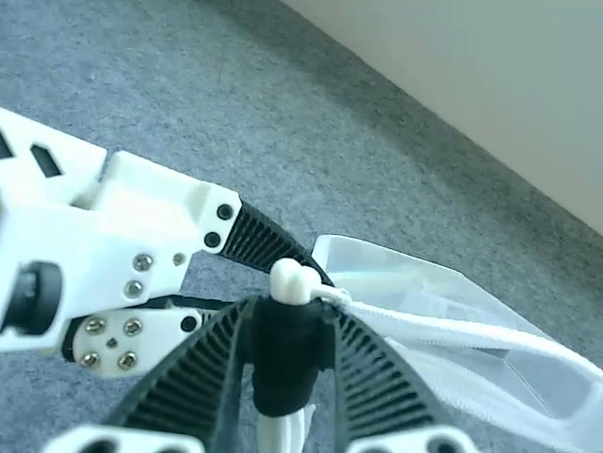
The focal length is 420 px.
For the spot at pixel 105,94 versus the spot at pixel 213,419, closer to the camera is the spot at pixel 213,419.
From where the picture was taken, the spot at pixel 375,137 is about 19 inches away.
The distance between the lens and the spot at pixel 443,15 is 19 inches.
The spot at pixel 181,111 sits 16 inches from the camera.
